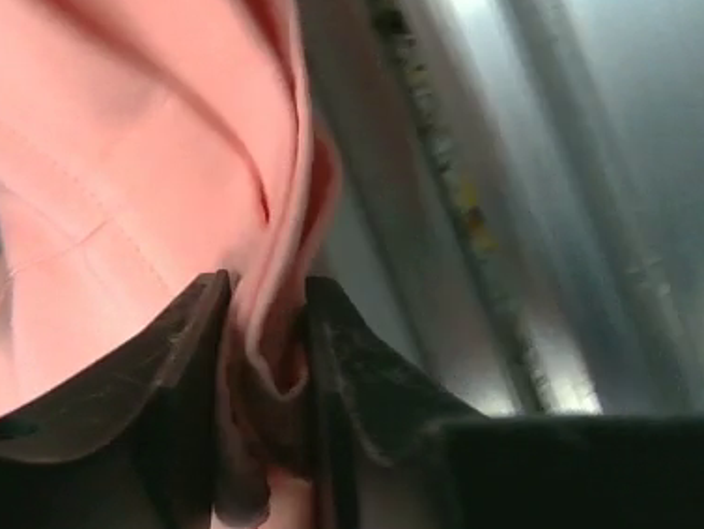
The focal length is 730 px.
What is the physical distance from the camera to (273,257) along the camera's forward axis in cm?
12.1

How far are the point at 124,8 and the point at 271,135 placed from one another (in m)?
0.044

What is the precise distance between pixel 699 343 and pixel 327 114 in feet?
0.255

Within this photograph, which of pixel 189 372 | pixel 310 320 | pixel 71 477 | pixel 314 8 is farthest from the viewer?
pixel 314 8

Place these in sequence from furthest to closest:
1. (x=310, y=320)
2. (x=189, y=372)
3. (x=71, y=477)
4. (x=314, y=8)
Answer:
(x=314, y=8)
(x=310, y=320)
(x=189, y=372)
(x=71, y=477)

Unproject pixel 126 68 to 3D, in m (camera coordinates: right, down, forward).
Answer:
(-0.046, -0.040, 0.143)

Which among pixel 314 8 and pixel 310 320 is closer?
pixel 310 320

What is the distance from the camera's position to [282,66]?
13.0 centimetres

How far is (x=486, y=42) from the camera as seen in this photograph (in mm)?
122

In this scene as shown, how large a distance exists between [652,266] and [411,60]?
0.054 meters

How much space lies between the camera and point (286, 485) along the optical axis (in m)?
0.115

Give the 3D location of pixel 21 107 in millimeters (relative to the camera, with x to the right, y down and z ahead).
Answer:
(-75, -35, 158)

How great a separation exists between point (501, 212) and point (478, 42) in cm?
3.0

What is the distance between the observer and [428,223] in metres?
0.141

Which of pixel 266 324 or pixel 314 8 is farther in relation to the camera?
pixel 314 8

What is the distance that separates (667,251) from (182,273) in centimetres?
9.1

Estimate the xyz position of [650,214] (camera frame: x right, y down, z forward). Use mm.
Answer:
(46, -8, 117)

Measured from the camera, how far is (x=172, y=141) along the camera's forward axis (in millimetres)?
144

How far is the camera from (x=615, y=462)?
3.5 cm

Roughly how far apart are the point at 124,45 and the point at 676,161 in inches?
4.19

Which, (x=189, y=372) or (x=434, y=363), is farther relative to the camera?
(x=434, y=363)

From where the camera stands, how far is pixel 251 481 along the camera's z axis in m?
0.112

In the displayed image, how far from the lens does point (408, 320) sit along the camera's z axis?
152 mm
